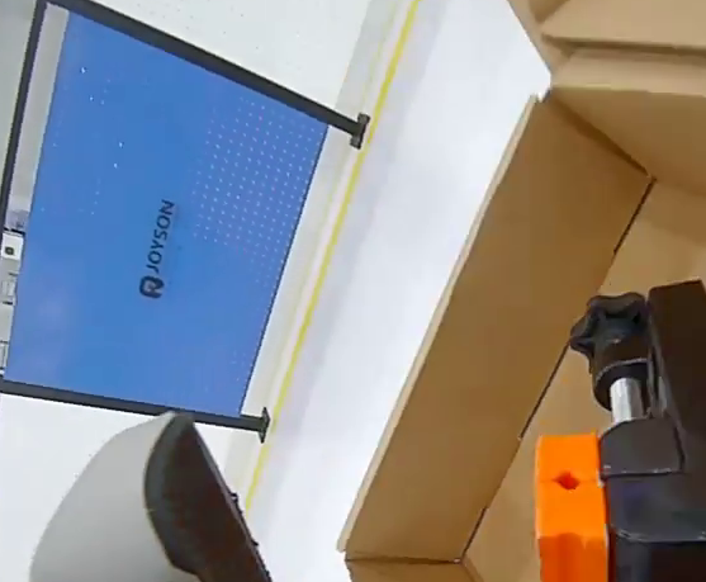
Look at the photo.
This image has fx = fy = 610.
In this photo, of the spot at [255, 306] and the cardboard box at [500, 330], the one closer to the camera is the cardboard box at [500, 330].
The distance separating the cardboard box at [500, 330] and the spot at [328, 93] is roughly 8 feet.
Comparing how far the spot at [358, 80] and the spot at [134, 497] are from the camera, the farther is the spot at [358, 80].
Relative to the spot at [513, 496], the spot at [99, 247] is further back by 7 feet.
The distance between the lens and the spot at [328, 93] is 9 feet.
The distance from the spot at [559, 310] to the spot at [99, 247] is 8 feet.
